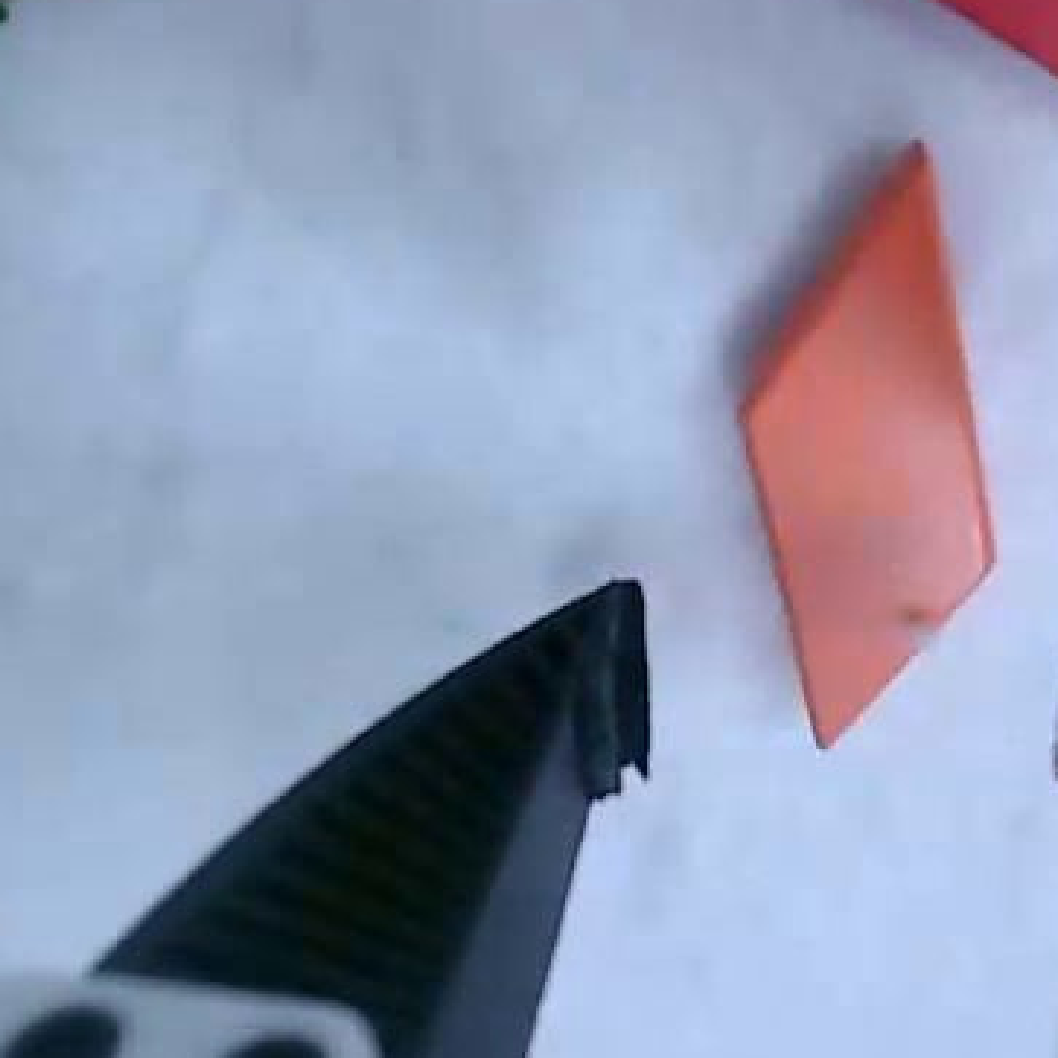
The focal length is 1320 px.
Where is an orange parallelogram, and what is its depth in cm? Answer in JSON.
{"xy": [872, 456], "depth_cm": 16.1}
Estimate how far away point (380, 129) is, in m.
0.145
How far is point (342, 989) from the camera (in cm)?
8.1
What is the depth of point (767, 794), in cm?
18.8
